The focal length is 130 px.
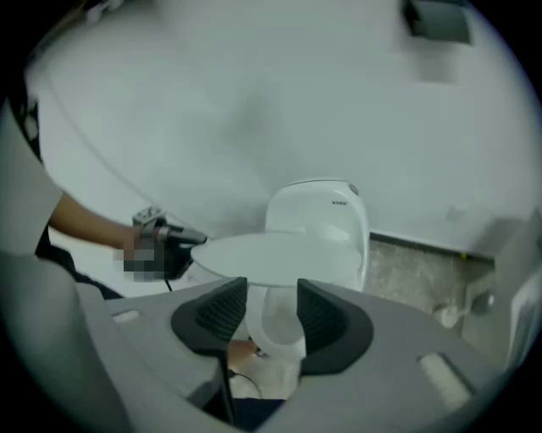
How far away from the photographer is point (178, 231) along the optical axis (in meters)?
0.244

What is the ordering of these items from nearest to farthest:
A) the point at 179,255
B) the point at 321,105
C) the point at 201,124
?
the point at 179,255
the point at 321,105
the point at 201,124

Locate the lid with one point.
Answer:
[271, 254]

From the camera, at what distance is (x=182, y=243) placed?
0.804 feet

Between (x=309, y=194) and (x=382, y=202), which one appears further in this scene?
(x=382, y=202)

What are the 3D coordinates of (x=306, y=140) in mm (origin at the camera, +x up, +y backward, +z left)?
(371, -571, -170)

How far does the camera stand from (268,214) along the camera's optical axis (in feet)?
1.850

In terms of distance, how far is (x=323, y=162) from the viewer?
1.975 feet

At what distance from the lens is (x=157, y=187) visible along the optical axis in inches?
22.97

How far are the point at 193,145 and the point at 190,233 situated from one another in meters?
0.716

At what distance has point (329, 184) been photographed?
391 millimetres

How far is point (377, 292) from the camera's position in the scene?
1.722 ft

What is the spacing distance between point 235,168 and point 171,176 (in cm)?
43.9

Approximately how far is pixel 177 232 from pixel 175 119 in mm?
789

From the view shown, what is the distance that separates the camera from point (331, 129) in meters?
0.457

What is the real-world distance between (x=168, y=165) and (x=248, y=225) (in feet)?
2.397

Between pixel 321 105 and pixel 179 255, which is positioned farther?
pixel 321 105

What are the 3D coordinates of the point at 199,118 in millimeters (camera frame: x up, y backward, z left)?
(629, -649, 470)
